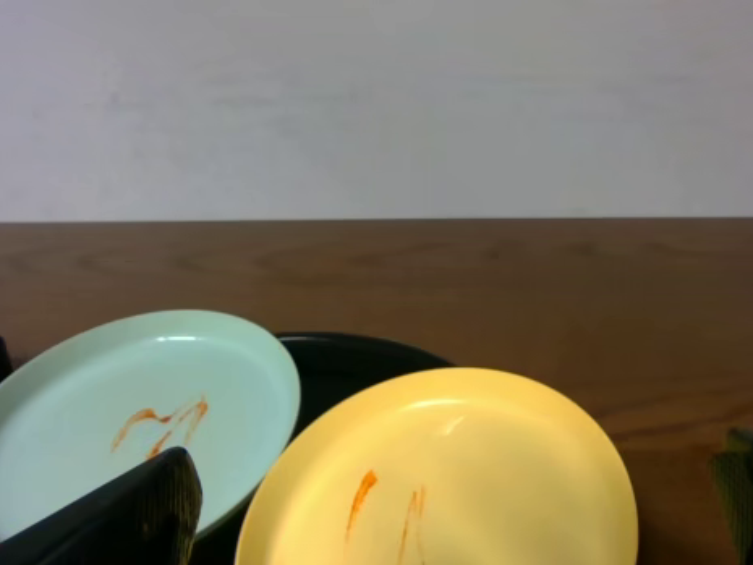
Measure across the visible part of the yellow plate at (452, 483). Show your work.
Physical size ≈ 17.5 cm
Edge pixels: (266, 475), (627, 475)
Size in the image = 627 - 266 = 361 px
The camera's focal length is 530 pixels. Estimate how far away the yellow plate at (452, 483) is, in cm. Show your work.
Depth = focal length × physical size / size in the image = 530 × 17.5 / 361 = 25.7 cm
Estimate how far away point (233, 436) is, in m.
0.31
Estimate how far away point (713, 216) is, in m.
0.60
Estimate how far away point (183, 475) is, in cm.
9.2
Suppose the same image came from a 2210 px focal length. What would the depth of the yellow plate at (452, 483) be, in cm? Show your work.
Depth = focal length × physical size / size in the image = 2210 × 17.5 / 361 = 107.1 cm
